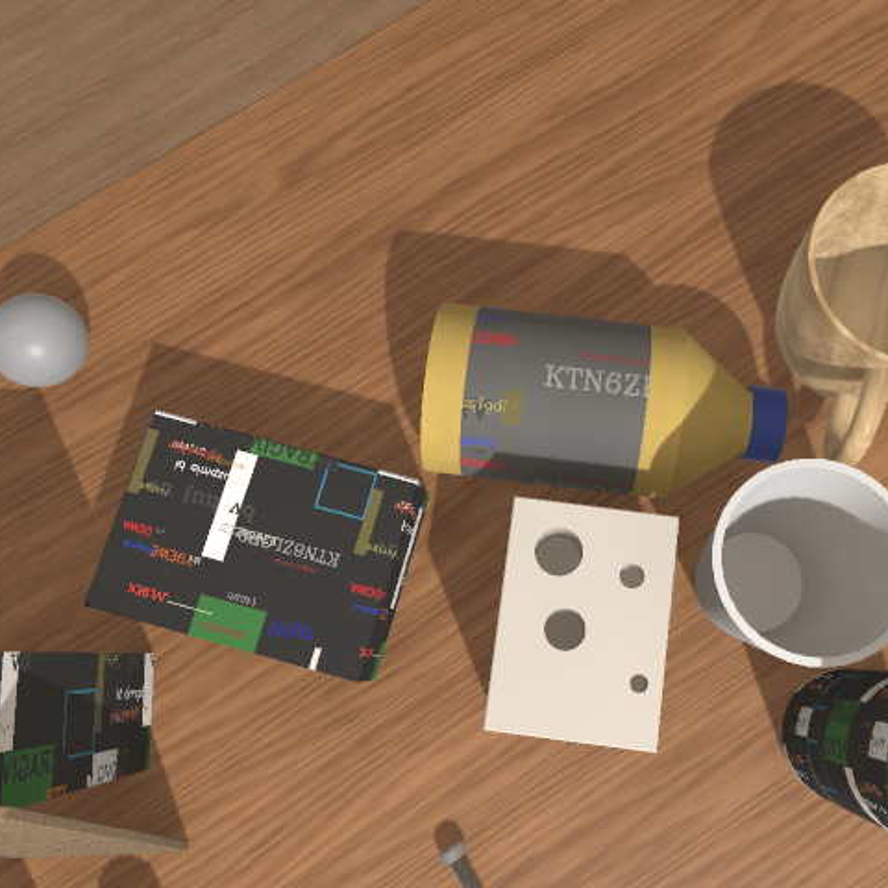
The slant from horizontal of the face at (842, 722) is 90 degrees.
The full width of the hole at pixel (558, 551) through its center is 1.7 cm.
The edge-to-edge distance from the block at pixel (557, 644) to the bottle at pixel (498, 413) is 1.3 cm.
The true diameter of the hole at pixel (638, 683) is 0.6 cm.
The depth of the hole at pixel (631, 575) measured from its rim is 0.8 cm.
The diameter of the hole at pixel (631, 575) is 0.9 cm.
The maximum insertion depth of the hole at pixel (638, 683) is 0.9 cm.
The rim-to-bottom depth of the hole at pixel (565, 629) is 2.7 cm.
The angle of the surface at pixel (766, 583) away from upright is 90 degrees.
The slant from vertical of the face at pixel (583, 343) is 62 degrees.
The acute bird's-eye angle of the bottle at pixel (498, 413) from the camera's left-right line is 8 degrees.
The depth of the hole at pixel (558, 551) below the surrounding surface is 2.7 cm.
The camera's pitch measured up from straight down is 13 degrees.
